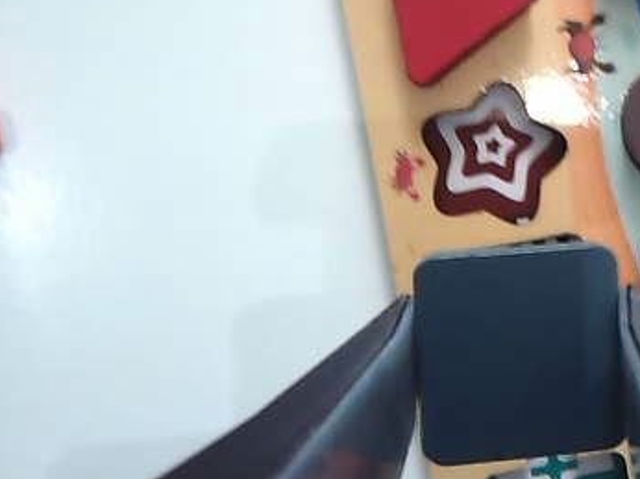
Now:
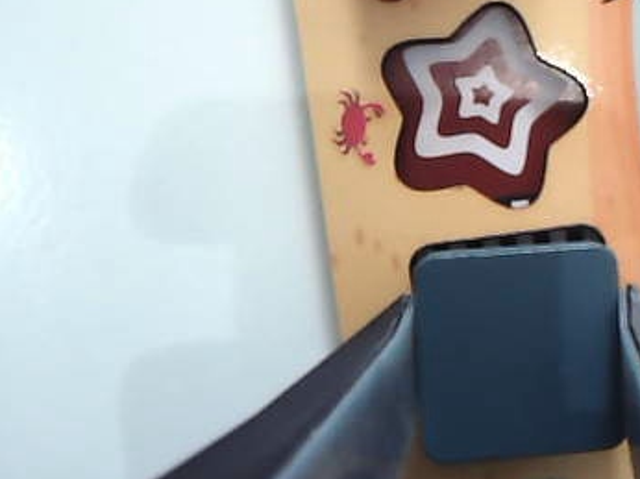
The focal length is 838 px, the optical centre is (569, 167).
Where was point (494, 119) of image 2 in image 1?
[502, 162]
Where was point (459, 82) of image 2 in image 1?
[476, 138]
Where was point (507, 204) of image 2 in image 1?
[514, 221]
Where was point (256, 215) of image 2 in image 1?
[344, 238]
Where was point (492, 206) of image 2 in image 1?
[503, 223]
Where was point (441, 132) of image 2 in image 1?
[465, 174]
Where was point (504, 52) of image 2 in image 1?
[506, 116]
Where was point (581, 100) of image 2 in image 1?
[562, 146]
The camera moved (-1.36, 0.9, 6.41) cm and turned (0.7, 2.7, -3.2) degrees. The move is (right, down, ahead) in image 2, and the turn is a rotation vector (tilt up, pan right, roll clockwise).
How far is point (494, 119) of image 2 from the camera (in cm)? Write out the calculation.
In image 1: (502, 162)
Lens distortion: small
With the camera's turn undone = (502, 162) rotated by (-0.7, -2.7, 3.2) degrees = (462, 167)
Parallax in y = 167 - 119 = 48 px
Pixels from centre = 167 - 167 = 0 px
Depth = (focal length * move down - pixels from centre * move ahead) / parallax = (838 * 0.9 - 0 * 6.41) / 48 = (754.2 - 0) / 48 = 754.2 / 48 = 15.7 cm
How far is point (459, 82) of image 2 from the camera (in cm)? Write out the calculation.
In image 1: (476, 138)
Lens distortion: small
With the camera's turn undone = (476, 138) rotated by (-0.7, -2.7, 3.2) degrees = (437, 142)
Parallax in y = 142 - 82 = 60 px
Pixels from centre = 142 - 167 = -25 px
Depth = (focal length * move down - pixels from centre * move ahead) / parallax = (838 * 0.9 - (-25) * 6.41) / 60 = (754.2 - (-160.25)) / 60 = 914.45 / 60 = 15.2 cm
